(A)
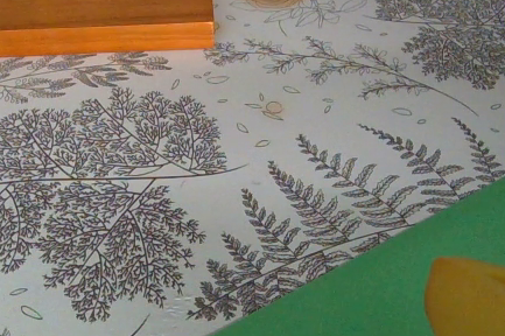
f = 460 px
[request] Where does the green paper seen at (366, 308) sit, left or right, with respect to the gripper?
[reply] right
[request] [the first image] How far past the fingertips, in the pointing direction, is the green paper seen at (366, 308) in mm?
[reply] roughly 42 millimeters
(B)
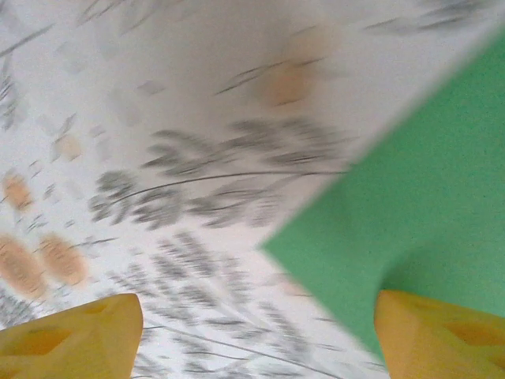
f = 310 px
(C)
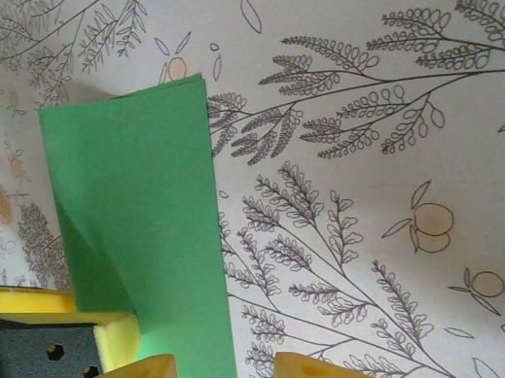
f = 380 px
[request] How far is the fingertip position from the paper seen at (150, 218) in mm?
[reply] roughly 89 millimeters
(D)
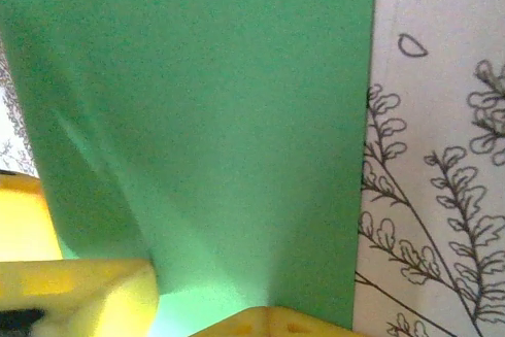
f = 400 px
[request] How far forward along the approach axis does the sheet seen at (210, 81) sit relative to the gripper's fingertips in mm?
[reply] roughly 10 millimeters
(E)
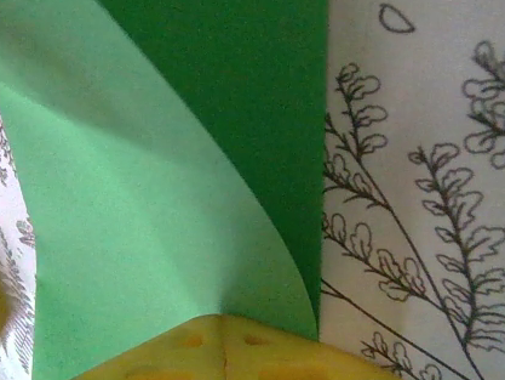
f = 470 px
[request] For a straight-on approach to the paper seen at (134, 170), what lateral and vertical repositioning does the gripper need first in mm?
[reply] 18 millimeters left; 31 millimeters up
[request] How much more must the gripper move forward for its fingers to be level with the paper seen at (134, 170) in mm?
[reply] roughly 11 millimeters
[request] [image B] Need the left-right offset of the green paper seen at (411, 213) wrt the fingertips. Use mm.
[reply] 40 millimeters right
